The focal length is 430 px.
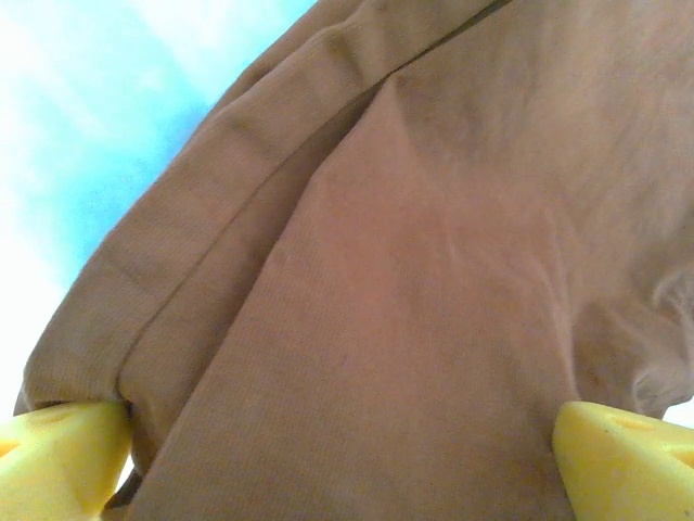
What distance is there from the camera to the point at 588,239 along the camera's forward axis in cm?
17.7

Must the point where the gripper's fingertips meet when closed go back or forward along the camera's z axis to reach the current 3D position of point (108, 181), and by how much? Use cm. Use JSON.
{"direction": "forward", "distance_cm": 2.5}

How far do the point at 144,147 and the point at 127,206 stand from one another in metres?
0.018

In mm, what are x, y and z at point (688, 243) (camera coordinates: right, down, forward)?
(167, -10, 202)

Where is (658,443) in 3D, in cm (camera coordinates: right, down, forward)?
(5.4, 3.0, 7.1)

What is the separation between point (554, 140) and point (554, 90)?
1.8 centimetres

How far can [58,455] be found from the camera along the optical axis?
0.237ft

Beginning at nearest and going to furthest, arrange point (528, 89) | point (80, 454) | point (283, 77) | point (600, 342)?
point (80, 454)
point (283, 77)
point (528, 89)
point (600, 342)

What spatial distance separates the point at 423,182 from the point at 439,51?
37 millimetres

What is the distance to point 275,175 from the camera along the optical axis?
0.106 meters

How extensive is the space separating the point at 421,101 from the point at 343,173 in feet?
0.119

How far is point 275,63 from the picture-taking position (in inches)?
4.29

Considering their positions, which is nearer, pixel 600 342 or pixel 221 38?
pixel 221 38

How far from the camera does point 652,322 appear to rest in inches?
7.58

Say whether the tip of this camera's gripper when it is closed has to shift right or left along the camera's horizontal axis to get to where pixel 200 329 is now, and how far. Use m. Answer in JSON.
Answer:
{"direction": "left", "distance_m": 0.031}

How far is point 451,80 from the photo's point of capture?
12.6 cm

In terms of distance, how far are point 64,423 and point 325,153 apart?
83 millimetres

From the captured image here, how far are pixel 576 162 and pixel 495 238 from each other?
0.171ft

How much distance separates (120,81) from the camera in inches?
4.52

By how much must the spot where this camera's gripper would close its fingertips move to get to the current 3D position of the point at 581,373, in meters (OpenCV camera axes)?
(0.101, 0.012, 0.084)

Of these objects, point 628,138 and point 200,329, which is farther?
point 628,138

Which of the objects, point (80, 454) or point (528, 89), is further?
point (528, 89)

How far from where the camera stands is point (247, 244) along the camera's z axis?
10.0cm

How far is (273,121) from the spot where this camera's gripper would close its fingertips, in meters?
0.070

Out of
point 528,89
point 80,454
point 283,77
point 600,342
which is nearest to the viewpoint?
point 80,454

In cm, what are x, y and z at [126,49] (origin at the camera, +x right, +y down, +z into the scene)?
(-5.8, -5.8, 11.4)

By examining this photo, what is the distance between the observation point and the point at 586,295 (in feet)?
0.603
